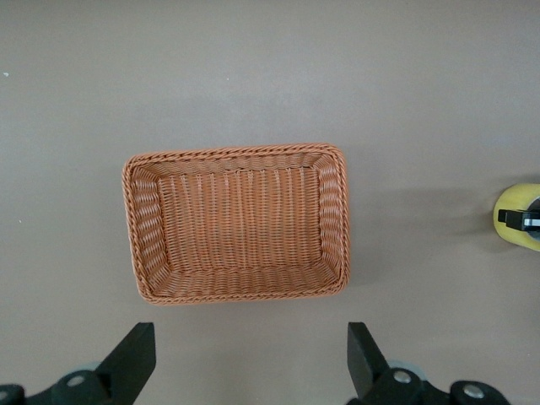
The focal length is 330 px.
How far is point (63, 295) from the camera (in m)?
0.58
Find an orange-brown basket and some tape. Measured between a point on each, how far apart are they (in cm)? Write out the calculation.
Orange-brown basket: at (237, 152), depth ≈ 49.3 cm
Tape: at (516, 212), depth ≈ 51.3 cm
Offset across the image ≈ 44.9 cm
Depth offset = 51.3 − 49.3 = 2.0 cm
Straight-line distance = √(offset across the image² + depth offset²) = √(44.9² + 2.0²) = 44.9 cm
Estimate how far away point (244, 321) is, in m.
0.59
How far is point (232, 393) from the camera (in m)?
0.61
